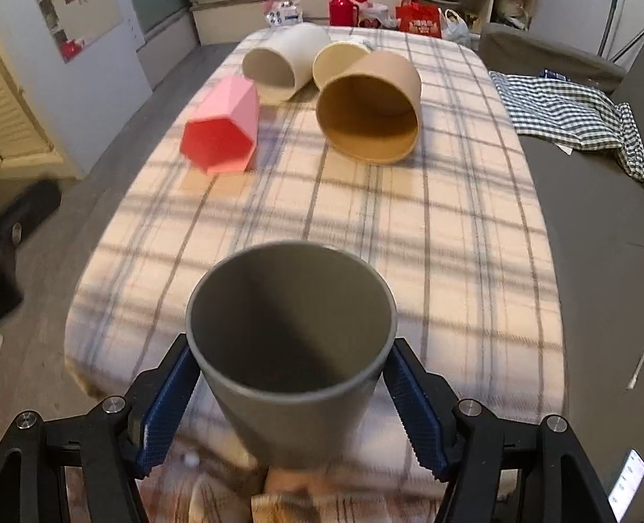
(1) For this photo, is the brown cup at 370,110 or the pink faceted cup at 222,134 closer to the camera?
Solution: pink faceted cup
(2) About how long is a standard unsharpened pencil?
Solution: About 19 centimetres
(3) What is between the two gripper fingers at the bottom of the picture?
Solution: It is a grey, tapered cup with an open top.
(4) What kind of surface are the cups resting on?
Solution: A table with a plaid tablecloth
(5) Is the grey cup at 293,350 more in the foreground than the white cup at 285,60? Write 1 for yes and 0 for no.
Solution: 1
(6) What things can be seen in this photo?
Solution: There are several cups, a cloth-covered table, a checked cloth on a grey seat, some bags, and a black gripper.
